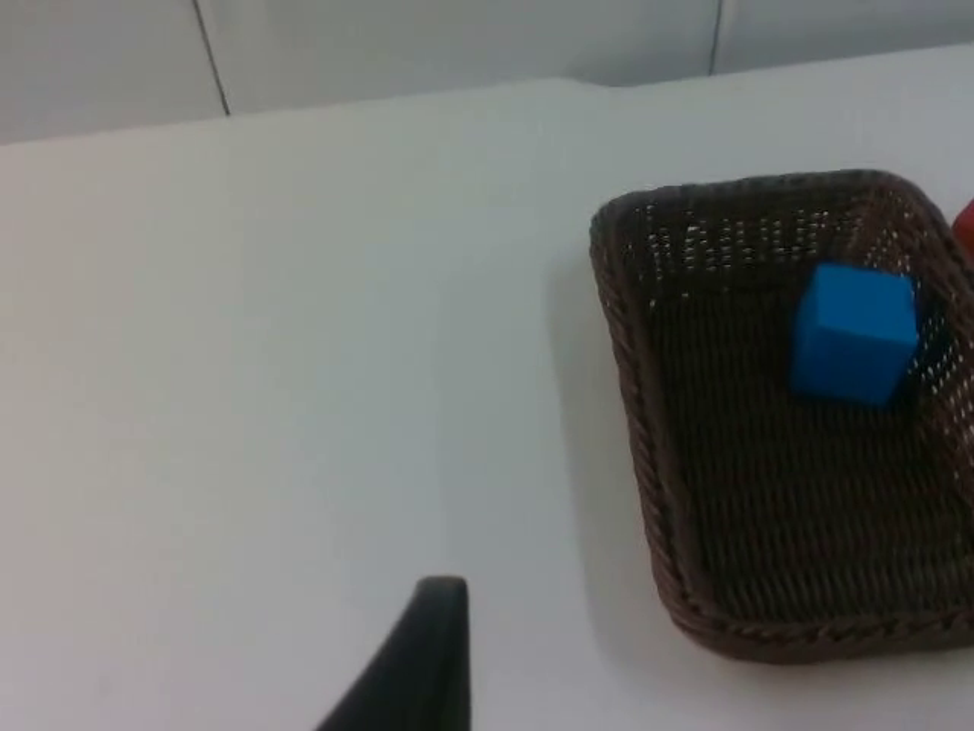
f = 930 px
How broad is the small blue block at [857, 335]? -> I'd estimate 64 millimetres.
